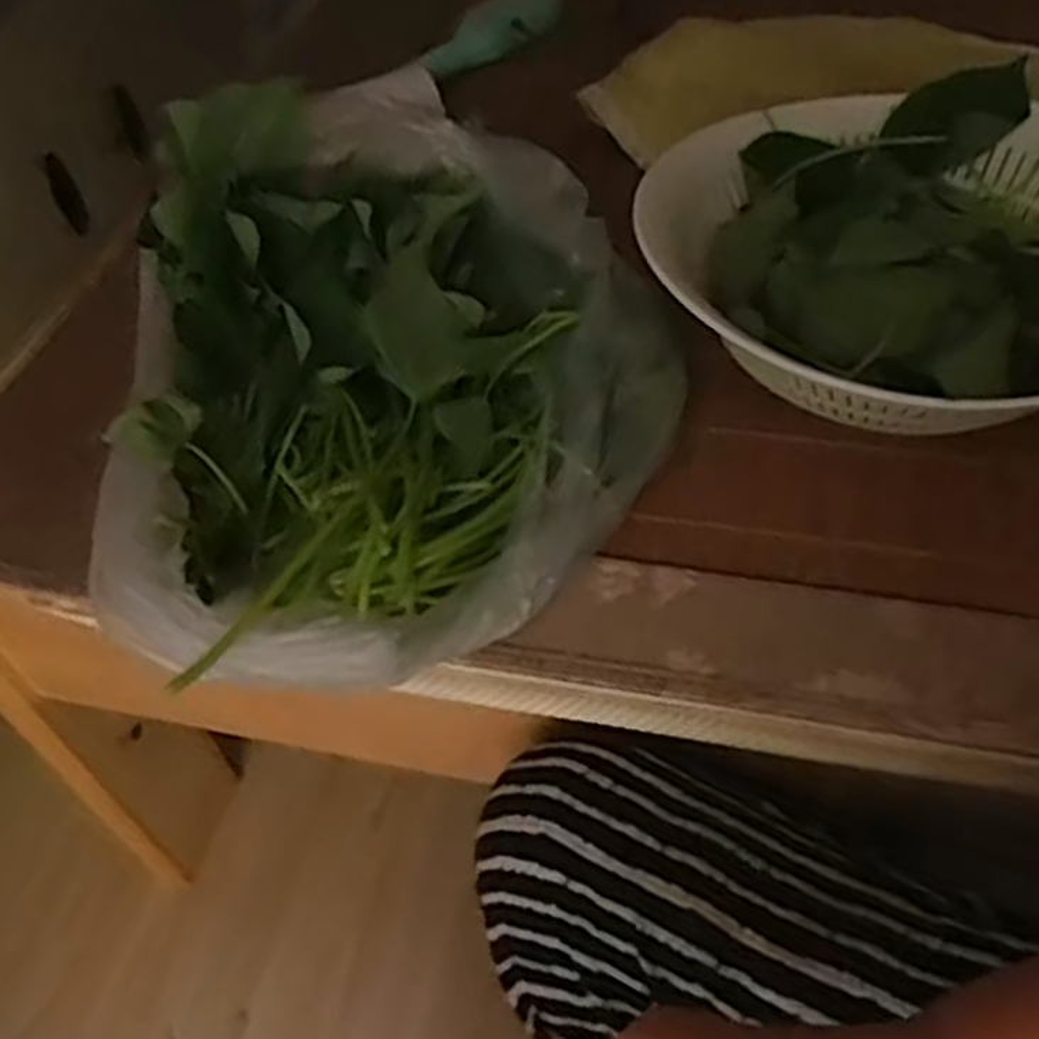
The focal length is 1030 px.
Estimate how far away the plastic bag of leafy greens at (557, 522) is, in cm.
47.1
